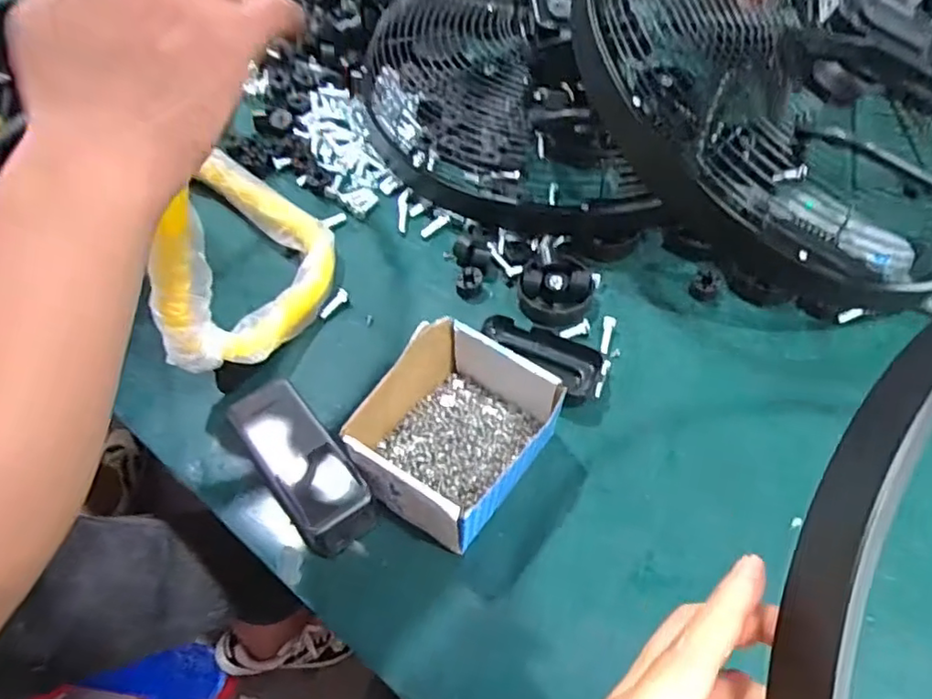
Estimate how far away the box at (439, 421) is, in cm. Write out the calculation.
Opposite edges: (512, 351), (390, 512)
Real size ~ 15.3 cm
Size in pixels = sqrt((512 - 390)**2 + (512 - 351)**2) = 202 px
Focal length ~ 620 px
Depth = focal length * real size / size in pixels = 620 * 15.3 / 202 = 47.0 cm
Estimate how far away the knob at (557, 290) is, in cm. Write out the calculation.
Opposite edges: (516, 285), (597, 285)
Real size ~ 7.3 cm
Size in pixels = 597 - 516 = 81 px
Depth = focal length * real size / size in pixels = 620 * 7.3 / 81 = 55.9 cm
